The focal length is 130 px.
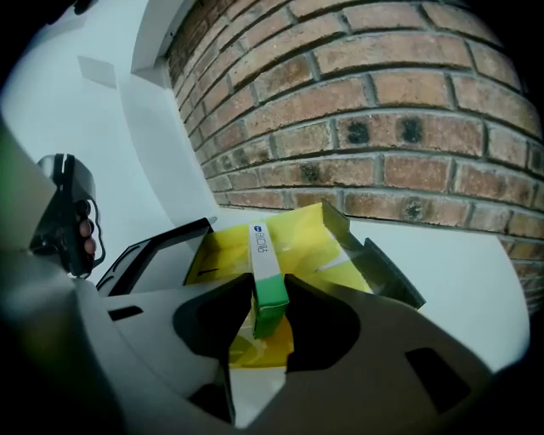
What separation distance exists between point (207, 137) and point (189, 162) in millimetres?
161

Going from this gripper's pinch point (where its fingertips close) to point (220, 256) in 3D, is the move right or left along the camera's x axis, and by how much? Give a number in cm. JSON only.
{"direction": "left", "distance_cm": 8.8}

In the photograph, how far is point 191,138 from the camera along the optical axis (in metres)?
0.398

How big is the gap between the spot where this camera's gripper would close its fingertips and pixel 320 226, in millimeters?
162

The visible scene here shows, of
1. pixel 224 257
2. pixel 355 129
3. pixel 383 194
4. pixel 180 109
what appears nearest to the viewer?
pixel 355 129

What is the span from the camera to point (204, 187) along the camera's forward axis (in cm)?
49.6

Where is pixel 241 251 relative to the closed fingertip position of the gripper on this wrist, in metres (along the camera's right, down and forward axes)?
(-0.046, 0.017, 0.123)

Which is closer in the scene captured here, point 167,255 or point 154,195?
point 167,255

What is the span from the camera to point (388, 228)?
0.173m

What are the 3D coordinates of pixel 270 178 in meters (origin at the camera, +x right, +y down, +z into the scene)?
(0.001, -0.081, 0.292)

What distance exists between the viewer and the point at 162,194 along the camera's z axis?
1.262 ft

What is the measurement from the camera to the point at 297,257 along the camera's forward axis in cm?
19.2

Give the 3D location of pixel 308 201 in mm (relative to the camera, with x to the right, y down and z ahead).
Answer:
(83, -25, 266)

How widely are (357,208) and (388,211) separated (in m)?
0.055

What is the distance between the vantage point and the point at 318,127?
17.6cm

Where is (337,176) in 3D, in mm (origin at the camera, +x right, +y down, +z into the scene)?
(117, -65, 202)

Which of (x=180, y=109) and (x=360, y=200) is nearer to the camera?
(x=360, y=200)

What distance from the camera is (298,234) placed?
23.2 centimetres

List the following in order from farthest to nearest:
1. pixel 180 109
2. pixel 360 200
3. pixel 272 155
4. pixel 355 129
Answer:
1. pixel 180 109
2. pixel 272 155
3. pixel 360 200
4. pixel 355 129

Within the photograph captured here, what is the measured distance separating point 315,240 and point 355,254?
0.073 meters

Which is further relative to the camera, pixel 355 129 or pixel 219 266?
pixel 219 266

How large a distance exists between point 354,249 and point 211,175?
0.482 m

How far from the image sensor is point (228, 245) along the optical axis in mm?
242

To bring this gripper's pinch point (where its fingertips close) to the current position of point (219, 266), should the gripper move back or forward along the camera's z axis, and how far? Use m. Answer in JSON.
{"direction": "forward", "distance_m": 0.102}

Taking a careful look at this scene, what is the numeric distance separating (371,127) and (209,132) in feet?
1.302

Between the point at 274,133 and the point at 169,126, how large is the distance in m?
0.443

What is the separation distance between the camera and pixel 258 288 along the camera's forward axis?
85mm
